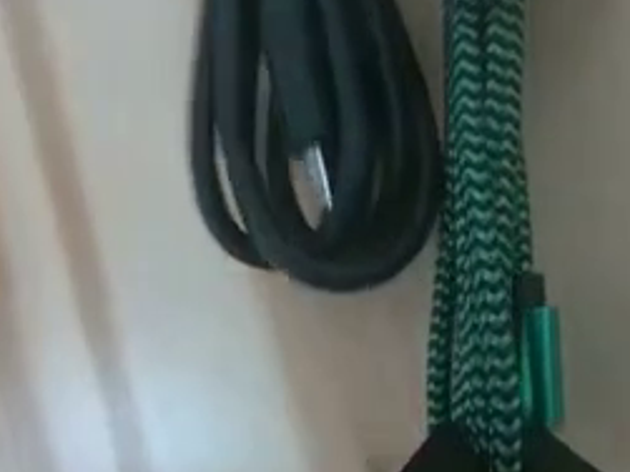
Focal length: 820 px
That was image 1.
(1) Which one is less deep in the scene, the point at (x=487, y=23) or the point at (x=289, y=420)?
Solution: the point at (x=487, y=23)
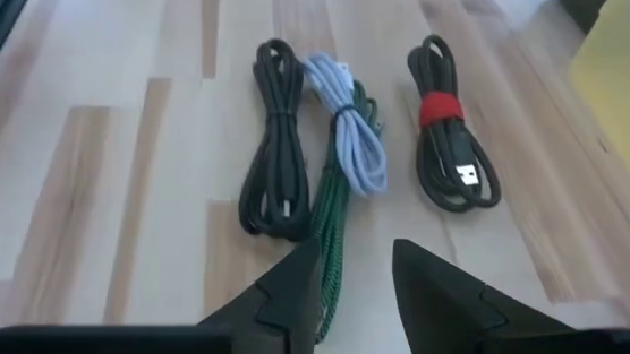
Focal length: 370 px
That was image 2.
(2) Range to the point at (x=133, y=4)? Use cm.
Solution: 29.9 centimetres
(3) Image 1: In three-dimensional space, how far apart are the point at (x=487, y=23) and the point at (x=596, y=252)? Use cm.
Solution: 3.7 centimetres
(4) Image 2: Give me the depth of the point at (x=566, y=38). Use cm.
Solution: 33.3 centimetres
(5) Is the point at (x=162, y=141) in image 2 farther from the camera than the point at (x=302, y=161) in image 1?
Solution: yes
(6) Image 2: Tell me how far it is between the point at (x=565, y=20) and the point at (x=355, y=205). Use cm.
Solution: 31.0 centimetres
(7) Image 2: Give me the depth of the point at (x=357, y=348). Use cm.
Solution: 16.9 centimetres
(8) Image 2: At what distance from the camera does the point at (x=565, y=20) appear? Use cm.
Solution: 35.2 centimetres
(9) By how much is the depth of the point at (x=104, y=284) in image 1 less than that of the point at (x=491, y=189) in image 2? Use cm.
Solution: 4.2 centimetres
